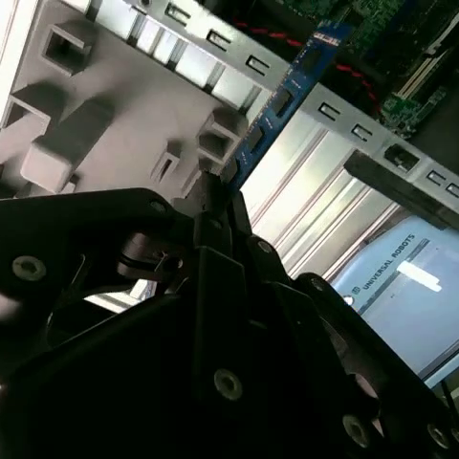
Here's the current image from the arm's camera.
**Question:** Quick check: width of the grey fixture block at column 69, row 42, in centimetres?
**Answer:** I'd say 4.0 centimetres.

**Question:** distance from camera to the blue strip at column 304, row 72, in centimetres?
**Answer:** The blue strip at column 304, row 72 sits about 14.0 centimetres away.

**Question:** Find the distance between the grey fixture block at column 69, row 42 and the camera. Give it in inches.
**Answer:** Looks like 12.5 inches.

